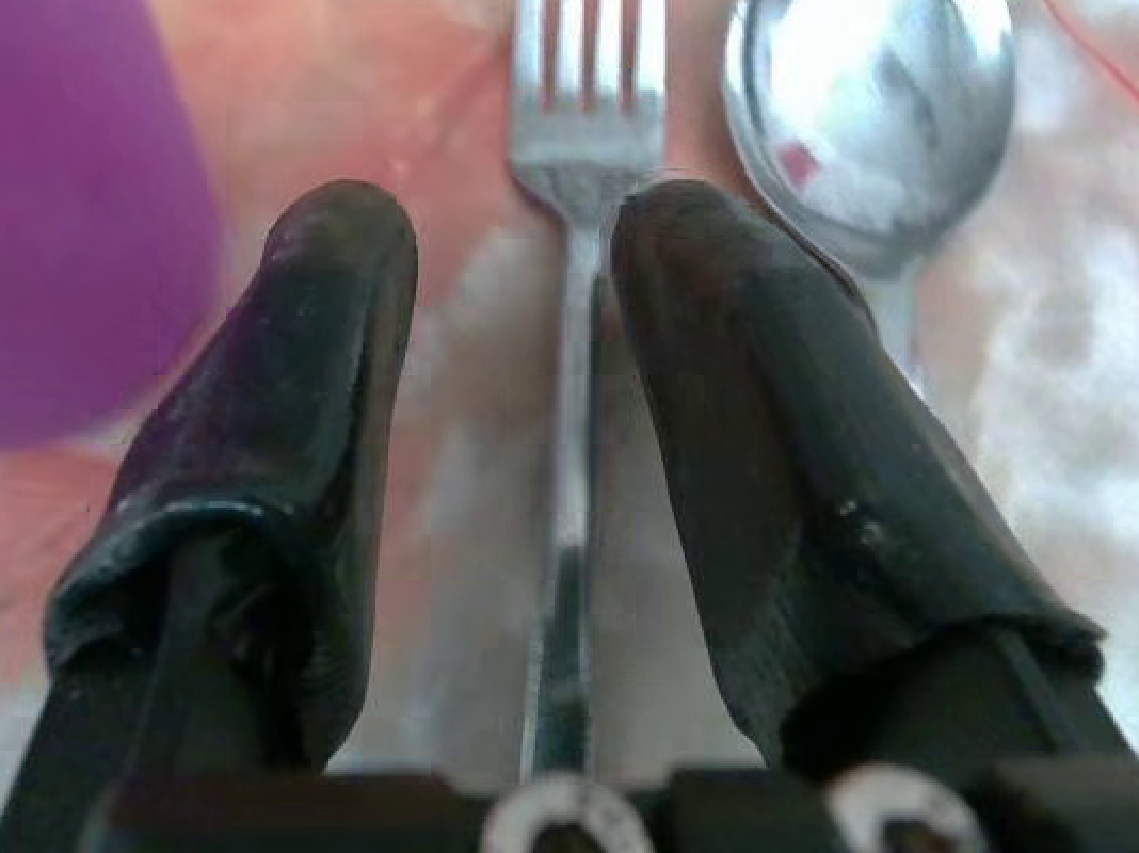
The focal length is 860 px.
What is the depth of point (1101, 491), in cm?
11.1
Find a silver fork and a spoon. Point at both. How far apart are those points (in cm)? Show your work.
Silver fork: pixel (587, 139), depth ≈ 12.6 cm
Spoon: pixel (871, 62), depth ≈ 12.3 cm
Gap across the image ≈ 4.2 cm
Depth gap = 12.6 − 12.3 = 0.3 cm
Distance = √(gap across the image² + depth gap²) = √(4.2² + 0.3²) = 4.2 cm
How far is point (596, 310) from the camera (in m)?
0.12
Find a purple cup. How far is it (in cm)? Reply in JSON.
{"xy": [18, 224], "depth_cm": 7.5}
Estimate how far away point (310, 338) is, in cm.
6.7
